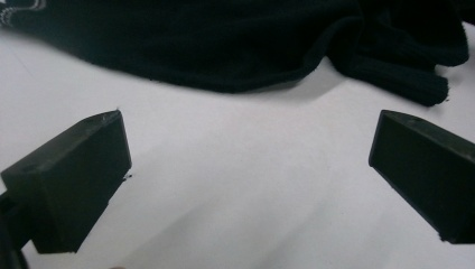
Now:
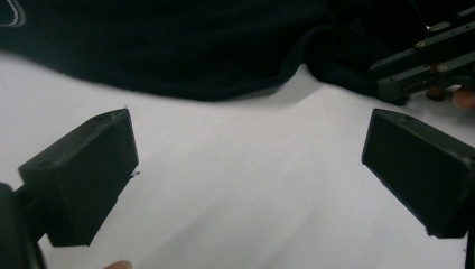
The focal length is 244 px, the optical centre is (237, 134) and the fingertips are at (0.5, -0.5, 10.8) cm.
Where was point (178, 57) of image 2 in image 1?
[197, 46]
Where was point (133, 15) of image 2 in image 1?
[153, 1]
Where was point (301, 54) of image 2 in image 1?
[326, 47]
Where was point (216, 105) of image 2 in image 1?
[235, 98]
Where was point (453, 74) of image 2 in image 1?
out of view
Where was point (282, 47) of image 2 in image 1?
[306, 39]
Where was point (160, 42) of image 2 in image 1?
[180, 29]
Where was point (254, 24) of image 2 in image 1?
[279, 14]
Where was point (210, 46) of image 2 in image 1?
[230, 36]
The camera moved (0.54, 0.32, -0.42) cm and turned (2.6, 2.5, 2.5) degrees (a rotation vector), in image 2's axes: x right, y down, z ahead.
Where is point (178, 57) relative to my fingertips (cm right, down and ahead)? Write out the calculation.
In image 1: (197, 46)
Lens distortion: small
Without the rotation = (197, 46) rotated by (-2.6, -2.5, -2.5) degrees = (183, 60)
Shift in x = 183 - 178 = 5 px, too small to triangulate
Depth by eye: about 20.2 cm
Right of the camera = (x - centre x) * depth / focal length = (178 - 237) * 20.2 / 244 = -4.9 cm
Down from the camera = (y - centre y) * depth / focal length = (57 - 134) * 20.2 / 244 = -6.4 cm
Offset = (right, down, depth) - fingertips = (-4.9, -6.4, 20.2) - (0.5, -0.5, 10.8) = (-5.4, -5.9, 9.4) cm
Between the fingers? no
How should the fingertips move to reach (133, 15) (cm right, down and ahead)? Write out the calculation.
In image 1: (153, 1)
Lens distortion: small
Without the rotation = (153, 1) rotated by (-2.6, -2.5, -2.5) degrees = (138, 17)
Shift in x = 138 - 133 = 5 px, too small to triangulate
Depth by eye: about 21.3 cm
Right of the camera: about -9.2 cm
Down from the camera: about -10.6 cm
Offset = (right, down, depth) - fingertips = (-9.2, -10.6, 21.3) - (0.5, -0.5, 10.8) = (-9.7, -10.1, 10.5) cm
Between the fingers? no
